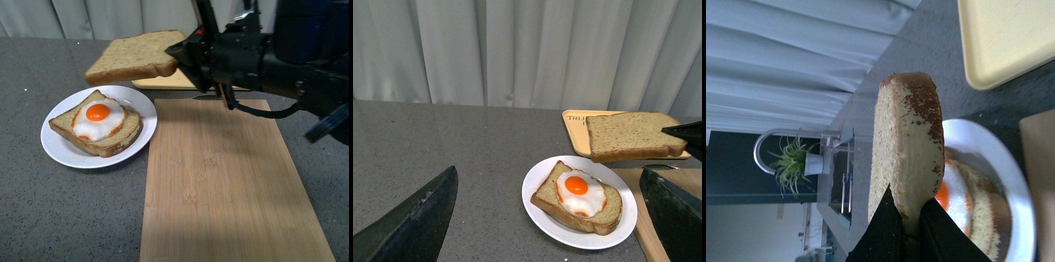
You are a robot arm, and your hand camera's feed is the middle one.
[request] How far ahead of your fingertips is the plate @ (x=541, y=218), counting only the way the gripper faces? Answer in a sentence.
[reply] Projected onto the approach axis, the distance from the fingertips to the plate @ (x=541, y=218) comes to 15.7 centimetres.
[request] Up or down, going by the wrist camera, to point the end effector at the plate @ (x=541, y=218)? Answer in a sentence.
[reply] Aiming the end effector at the plate @ (x=541, y=218) requires, in the camera image, a move down.
